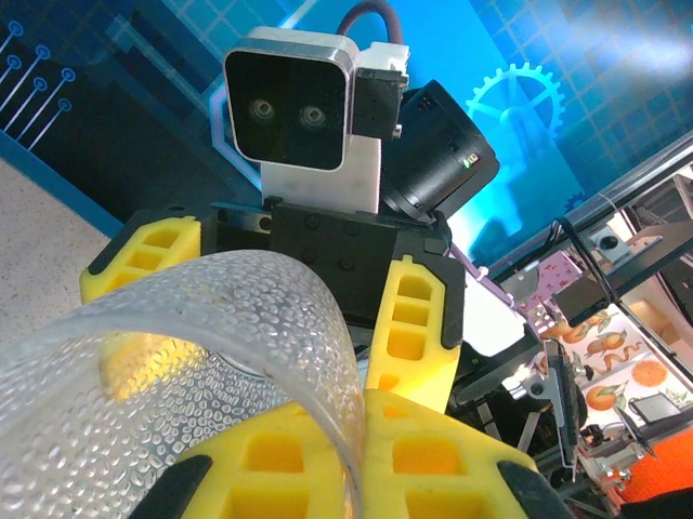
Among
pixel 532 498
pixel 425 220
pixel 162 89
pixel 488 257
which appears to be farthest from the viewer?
pixel 488 257

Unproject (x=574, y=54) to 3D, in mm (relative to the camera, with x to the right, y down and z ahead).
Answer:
(321, -288, 586)

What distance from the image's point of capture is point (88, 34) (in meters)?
0.548

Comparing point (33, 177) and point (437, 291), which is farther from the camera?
point (33, 177)

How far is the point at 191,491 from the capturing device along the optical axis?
0.181 feet

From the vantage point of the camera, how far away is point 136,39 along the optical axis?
1.816 feet

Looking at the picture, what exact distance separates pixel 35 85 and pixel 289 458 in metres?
0.711

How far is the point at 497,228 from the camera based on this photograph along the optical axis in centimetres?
72.3

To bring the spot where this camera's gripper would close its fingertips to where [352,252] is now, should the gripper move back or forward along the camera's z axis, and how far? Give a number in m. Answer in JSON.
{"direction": "forward", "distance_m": 0.078}

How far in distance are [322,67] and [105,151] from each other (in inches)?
24.14

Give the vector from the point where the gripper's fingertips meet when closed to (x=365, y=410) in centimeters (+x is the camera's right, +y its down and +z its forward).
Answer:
(0.2, -0.6, -1.4)

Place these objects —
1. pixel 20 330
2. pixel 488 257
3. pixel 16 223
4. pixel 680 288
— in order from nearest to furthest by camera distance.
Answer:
1. pixel 20 330
2. pixel 16 223
3. pixel 488 257
4. pixel 680 288

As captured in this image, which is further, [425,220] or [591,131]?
[591,131]

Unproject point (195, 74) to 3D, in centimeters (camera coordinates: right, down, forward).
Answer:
(-20.8, -25.6, 57.8)

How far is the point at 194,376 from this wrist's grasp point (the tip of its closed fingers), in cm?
5.4

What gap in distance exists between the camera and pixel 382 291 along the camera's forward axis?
0.176 metres

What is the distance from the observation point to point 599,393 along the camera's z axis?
3.885 metres

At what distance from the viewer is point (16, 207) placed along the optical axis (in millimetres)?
535

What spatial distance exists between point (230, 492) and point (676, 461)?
3223mm

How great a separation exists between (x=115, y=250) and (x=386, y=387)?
0.332 feet

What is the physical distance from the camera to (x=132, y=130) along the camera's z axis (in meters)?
0.612

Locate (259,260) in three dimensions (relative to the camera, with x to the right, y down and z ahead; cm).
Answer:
(-2.1, 0.0, 10.3)

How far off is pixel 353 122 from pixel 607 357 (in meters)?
4.603

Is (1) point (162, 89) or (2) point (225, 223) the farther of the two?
(1) point (162, 89)

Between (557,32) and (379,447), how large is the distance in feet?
2.201

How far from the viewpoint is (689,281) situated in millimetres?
3596

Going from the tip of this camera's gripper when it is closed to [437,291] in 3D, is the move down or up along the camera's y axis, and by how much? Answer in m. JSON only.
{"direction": "up", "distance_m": 0.024}
